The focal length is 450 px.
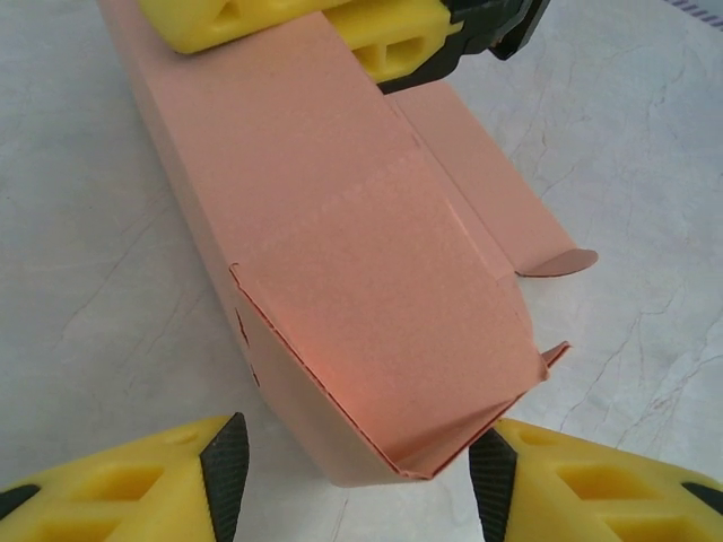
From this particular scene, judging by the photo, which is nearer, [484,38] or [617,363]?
[484,38]

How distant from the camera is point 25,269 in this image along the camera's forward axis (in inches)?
6.81

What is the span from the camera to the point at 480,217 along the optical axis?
24.5 centimetres

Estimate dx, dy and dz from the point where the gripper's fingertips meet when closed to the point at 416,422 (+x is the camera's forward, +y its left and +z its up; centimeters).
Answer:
(-1.0, -1.1, 0.7)

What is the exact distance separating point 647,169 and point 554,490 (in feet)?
1.019

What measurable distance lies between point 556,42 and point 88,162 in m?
0.352

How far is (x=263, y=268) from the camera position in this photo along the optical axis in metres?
0.079

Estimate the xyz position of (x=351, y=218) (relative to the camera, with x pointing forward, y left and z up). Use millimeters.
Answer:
(84, 1, 10)

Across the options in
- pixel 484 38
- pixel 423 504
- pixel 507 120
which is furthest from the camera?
pixel 507 120

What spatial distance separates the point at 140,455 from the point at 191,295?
0.389 feet

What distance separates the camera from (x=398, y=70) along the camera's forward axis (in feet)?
0.373

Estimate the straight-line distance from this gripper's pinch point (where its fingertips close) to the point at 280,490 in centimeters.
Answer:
8.1

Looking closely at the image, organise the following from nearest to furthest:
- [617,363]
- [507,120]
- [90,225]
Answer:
[90,225] < [617,363] < [507,120]

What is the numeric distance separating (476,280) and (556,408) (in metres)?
0.144

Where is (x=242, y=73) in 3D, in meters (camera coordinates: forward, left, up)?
(0.088, 0.022, 0.040)

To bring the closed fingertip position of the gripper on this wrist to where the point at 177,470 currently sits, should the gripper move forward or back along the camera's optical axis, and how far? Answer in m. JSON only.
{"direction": "back", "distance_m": 0.026}

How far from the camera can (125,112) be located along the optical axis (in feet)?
0.727

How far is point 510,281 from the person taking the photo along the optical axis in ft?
0.741

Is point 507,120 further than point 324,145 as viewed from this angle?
Yes

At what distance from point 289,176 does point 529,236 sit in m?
0.195

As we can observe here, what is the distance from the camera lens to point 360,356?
3.23 inches

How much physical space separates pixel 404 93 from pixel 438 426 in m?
0.242

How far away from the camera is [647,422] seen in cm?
20.3

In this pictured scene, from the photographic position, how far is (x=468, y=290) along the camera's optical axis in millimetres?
83

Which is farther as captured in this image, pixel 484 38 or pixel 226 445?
pixel 484 38

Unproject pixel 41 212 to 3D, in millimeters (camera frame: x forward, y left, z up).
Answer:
(186, 133, 25)

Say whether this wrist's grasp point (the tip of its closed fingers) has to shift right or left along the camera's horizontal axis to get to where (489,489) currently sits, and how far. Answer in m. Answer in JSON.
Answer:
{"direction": "right", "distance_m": 0.024}
